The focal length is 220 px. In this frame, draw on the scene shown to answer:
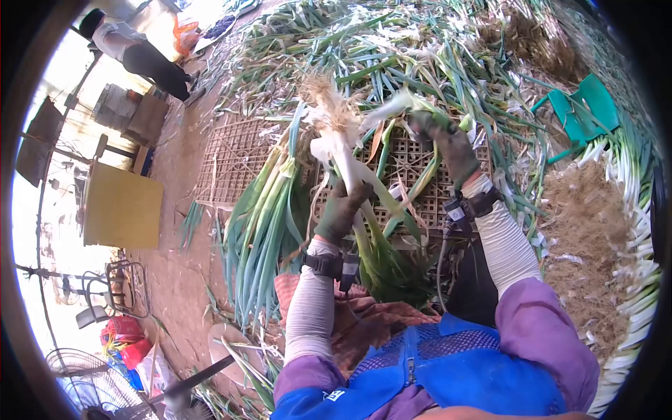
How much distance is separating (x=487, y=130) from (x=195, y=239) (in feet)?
5.51

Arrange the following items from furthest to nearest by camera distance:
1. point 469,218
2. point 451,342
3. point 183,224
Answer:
point 183,224, point 469,218, point 451,342

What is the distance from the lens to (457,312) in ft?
1.31

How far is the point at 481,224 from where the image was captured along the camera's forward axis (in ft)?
1.01

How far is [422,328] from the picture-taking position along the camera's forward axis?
14.53 inches

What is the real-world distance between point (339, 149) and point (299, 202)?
436 millimetres

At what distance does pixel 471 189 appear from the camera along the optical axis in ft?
0.99

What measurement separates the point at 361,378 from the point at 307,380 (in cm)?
7.6

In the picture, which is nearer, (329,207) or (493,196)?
(493,196)

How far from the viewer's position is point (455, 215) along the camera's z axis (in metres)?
0.34

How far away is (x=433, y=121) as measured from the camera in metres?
0.29

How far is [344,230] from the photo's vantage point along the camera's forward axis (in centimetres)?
39.6

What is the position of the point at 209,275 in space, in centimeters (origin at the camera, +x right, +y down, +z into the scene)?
(-77.8, 35.3, 107.2)

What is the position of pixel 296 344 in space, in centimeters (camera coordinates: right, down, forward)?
(-7.4, 21.7, 31.1)

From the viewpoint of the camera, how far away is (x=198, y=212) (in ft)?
3.66

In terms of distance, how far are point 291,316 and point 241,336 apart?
33.26 inches

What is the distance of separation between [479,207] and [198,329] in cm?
158.7

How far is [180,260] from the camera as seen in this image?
1.14 metres

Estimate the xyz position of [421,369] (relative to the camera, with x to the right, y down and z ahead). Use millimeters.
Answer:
(104, 196, 208)

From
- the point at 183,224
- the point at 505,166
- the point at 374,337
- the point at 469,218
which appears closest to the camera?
the point at 469,218

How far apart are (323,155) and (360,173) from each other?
0.259ft

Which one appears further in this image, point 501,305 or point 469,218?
point 469,218
